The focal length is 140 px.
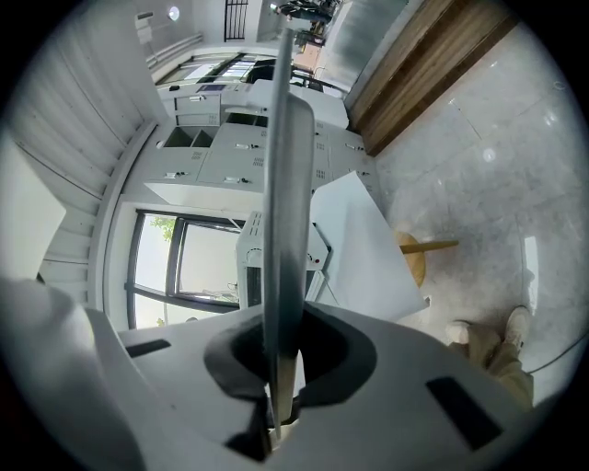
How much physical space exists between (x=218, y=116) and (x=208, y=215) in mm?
941

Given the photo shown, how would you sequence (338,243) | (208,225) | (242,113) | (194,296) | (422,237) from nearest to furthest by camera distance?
(338,243)
(422,237)
(242,113)
(194,296)
(208,225)

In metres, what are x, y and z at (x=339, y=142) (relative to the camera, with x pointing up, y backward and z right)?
(0.814, -1.076, 0.405)

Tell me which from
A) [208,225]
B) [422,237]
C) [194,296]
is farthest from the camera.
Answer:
[208,225]

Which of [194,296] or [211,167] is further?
[194,296]

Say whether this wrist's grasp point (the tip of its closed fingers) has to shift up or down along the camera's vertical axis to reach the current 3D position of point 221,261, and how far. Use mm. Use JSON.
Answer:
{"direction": "down", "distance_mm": 279}

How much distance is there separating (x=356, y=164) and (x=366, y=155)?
0.738 feet

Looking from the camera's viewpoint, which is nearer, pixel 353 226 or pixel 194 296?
pixel 353 226

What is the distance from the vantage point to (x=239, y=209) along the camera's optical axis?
1.11 metres

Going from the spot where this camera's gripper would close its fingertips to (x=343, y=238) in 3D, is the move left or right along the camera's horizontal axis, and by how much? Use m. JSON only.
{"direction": "right", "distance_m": 0.133}

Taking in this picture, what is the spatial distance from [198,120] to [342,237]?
1.34 meters

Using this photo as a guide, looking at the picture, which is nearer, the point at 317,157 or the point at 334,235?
the point at 334,235

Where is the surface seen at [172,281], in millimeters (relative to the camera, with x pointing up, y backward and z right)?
(-505, -1147, -1278)

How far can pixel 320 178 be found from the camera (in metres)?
0.94

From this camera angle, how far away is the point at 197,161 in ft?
2.51

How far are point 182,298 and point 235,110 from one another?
1770 millimetres

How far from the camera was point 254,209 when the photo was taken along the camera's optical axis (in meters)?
1.10

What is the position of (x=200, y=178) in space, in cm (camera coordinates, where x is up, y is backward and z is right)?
(35.2, -75.1, -59.4)

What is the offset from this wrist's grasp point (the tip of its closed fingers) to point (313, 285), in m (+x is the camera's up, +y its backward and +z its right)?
(-0.116, -0.323, 0.071)

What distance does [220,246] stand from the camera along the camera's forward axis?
1.53m

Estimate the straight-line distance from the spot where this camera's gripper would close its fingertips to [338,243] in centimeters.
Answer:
28.4

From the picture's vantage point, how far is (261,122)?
3.022 feet

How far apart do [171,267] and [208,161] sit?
1.18m

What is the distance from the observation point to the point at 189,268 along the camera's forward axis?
130.4 cm

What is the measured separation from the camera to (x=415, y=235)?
2.391ft

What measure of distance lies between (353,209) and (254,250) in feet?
0.87

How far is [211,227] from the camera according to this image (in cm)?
150.8
